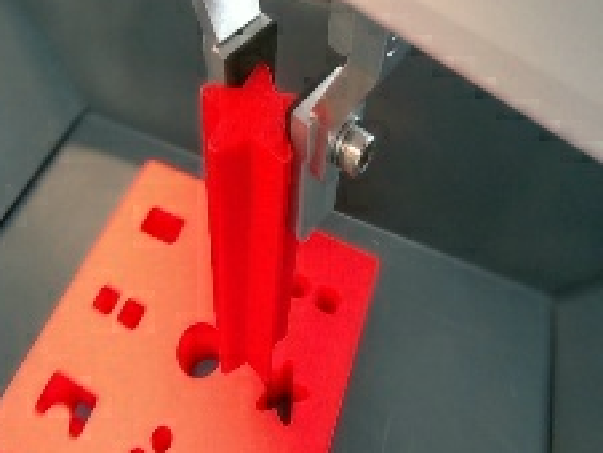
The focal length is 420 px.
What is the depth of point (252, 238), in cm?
14.3
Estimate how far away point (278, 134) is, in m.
0.12
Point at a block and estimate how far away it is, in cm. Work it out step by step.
Location: (124, 411)
Endpoints: (50, 322), (326, 449)
Apparent span = sqrt((326 - 50)**2 + (449 - 322)**2) = 304 px
Physical span ~ 22.7 cm
Distance from the camera = focal length * physical span / apparent span = 420 * 22.7 / 304 = 31.4 cm
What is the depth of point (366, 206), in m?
0.42
